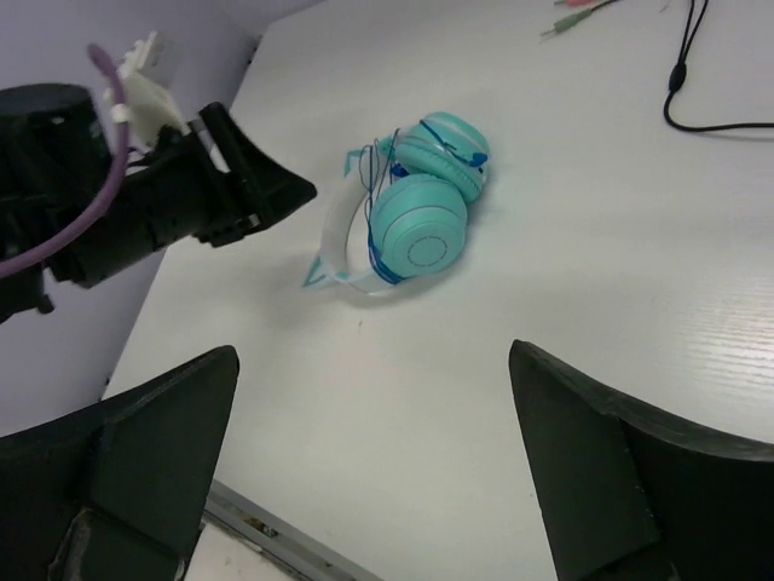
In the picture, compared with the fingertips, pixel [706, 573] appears lower.
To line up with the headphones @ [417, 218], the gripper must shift right.
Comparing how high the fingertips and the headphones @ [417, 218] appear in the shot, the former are lower.
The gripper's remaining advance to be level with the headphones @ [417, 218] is 20.4 centimetres.
